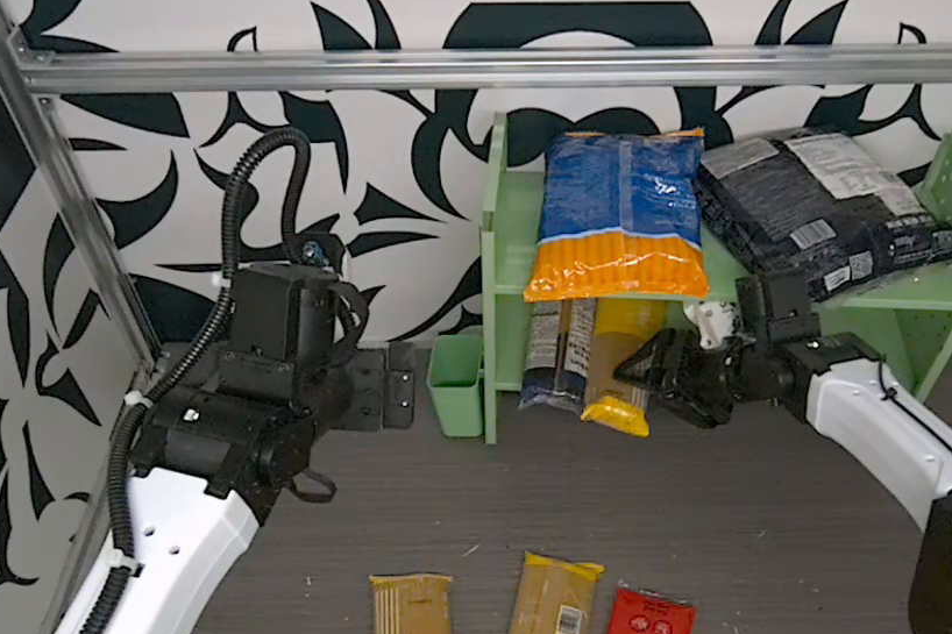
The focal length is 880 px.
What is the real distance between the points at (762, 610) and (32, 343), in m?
0.880
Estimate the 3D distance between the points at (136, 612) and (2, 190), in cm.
76.5
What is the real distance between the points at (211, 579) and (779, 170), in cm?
72.7
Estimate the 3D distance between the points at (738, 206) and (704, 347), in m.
0.158
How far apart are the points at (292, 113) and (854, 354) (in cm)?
68.0
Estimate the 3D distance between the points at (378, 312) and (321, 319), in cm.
68.0
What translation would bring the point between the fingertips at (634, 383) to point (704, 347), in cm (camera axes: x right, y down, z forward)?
6.2, -3.2, -7.6
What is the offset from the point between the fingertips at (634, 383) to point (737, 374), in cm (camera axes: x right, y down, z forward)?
8.5, -0.2, -11.7
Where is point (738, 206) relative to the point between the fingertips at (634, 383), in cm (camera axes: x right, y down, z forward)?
10.3, -18.3, -4.9
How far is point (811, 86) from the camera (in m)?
1.004
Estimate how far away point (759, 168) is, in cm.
94.9
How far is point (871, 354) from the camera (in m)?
0.733
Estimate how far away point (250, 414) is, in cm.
50.2
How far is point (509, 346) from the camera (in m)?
1.036
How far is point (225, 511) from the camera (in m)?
0.479
